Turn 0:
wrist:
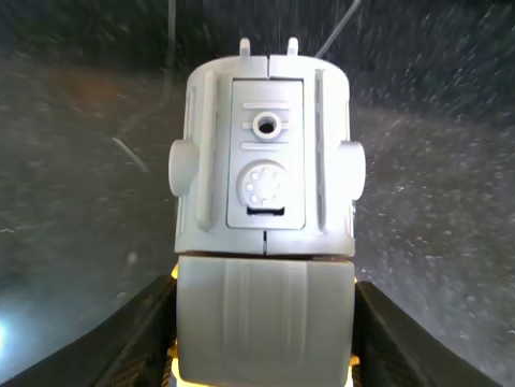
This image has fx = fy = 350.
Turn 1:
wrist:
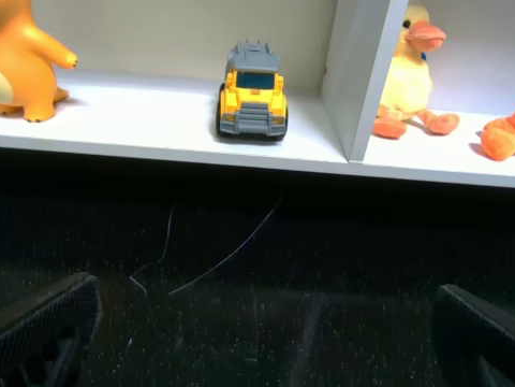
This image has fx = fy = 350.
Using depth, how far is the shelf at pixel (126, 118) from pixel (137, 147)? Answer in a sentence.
Measured point to point, the shelf at pixel (126, 118) and pixel (137, 147) are 6.0 centimetres apart.

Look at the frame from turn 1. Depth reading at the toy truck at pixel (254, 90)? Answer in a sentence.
The distance from the camera to the toy truck at pixel (254, 90) is 28.6 centimetres.

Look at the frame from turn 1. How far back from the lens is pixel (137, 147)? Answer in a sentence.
The depth of pixel (137, 147) is 29.1 centimetres.

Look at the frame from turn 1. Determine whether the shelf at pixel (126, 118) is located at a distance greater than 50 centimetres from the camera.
No.

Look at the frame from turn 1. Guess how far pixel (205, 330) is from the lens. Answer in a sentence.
Pixel (205, 330) appears at a camera distance of 25.5 centimetres.

